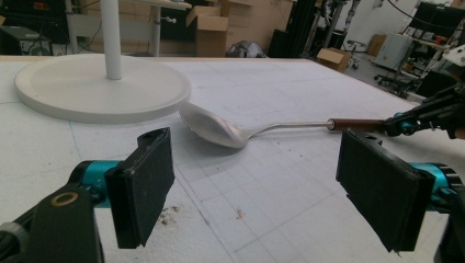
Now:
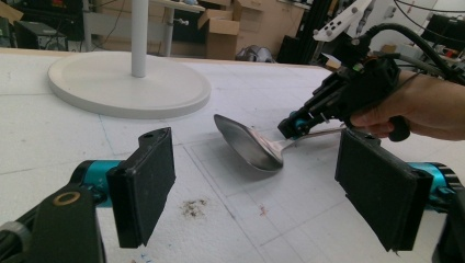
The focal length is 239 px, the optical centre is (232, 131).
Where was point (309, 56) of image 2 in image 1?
[299, 49]
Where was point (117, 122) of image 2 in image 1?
[89, 128]
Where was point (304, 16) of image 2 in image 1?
[293, 9]
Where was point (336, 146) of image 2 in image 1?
[320, 141]
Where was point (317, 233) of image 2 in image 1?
[296, 235]
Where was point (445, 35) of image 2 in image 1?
[433, 23]
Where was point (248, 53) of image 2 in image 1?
[238, 48]
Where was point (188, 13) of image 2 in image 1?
[175, 11]
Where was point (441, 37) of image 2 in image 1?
[429, 25]
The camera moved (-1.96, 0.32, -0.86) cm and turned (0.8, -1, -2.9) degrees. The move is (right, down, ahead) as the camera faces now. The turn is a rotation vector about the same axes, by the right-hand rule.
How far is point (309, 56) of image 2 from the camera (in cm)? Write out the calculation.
In image 1: (299, 49)
Lens distortion: small
With the camera's turn undone = (299, 49) rotated by (-0.8, 1, 2.9) degrees = (307, 56)
Shift in x = 307 - 309 = -2 px, too small to triangulate
Depth by eye ~ 152.7 cm
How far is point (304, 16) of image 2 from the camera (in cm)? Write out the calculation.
In image 1: (293, 9)
Lens distortion: small
With the camera's turn undone = (293, 9) rotated by (-0.8, 1, 2.9) degrees = (303, 16)
Shift in x = 303 - 304 = -1 px, too small to triangulate
Depth by eye ~ 342.5 cm
